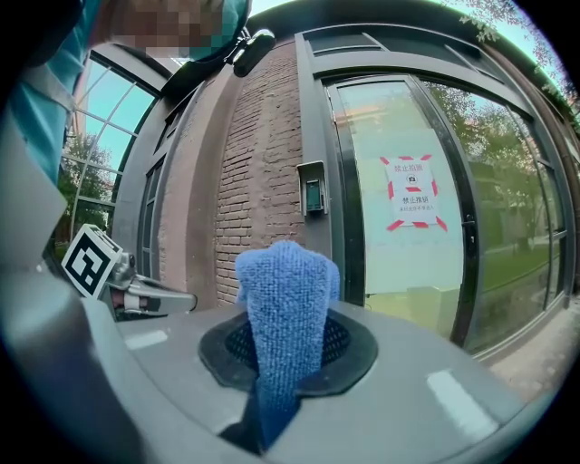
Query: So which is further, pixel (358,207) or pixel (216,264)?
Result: pixel (216,264)
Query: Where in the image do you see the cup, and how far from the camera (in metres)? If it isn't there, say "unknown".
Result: unknown
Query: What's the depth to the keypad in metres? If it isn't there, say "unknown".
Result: 0.654 meters
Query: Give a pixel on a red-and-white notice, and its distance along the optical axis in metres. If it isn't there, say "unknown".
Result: (413,193), 0.626 meters
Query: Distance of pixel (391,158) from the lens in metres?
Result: 0.691 meters
